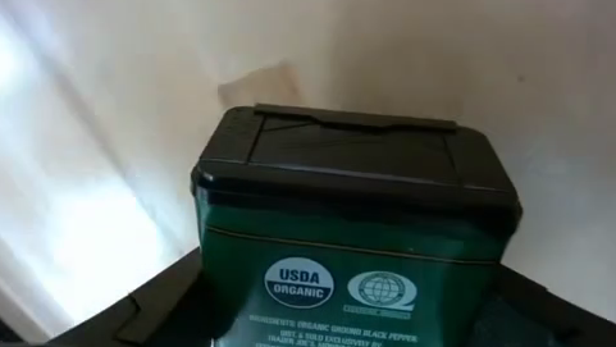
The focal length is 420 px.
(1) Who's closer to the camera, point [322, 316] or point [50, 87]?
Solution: point [322, 316]
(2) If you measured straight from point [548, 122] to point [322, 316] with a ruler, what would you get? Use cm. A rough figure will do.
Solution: 7
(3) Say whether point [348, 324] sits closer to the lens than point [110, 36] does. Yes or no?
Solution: Yes
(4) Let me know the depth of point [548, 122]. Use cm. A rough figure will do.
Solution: 10
